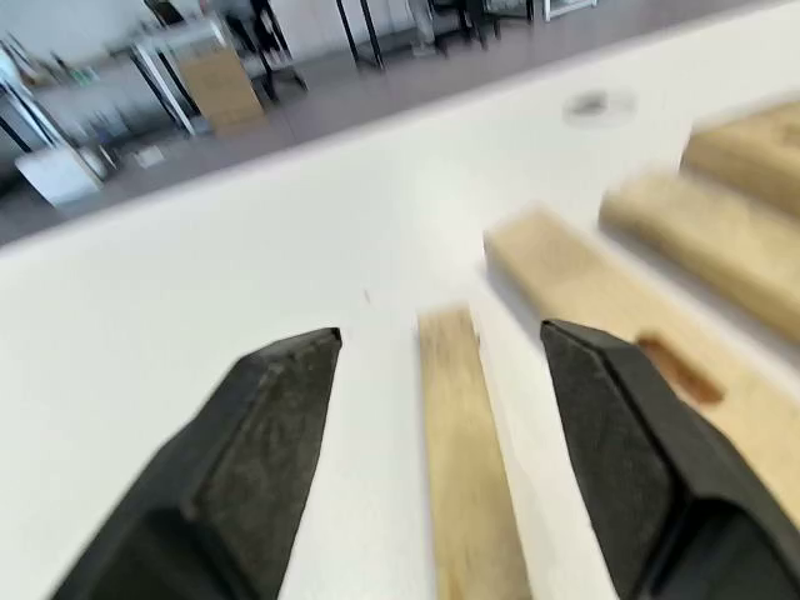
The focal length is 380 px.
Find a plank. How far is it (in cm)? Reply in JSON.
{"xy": [476, 538], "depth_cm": 11.5}
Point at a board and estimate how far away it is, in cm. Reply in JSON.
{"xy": [723, 236], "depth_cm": 17.3}
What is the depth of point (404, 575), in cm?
11.8
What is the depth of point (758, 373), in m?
0.125
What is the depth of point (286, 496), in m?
0.068
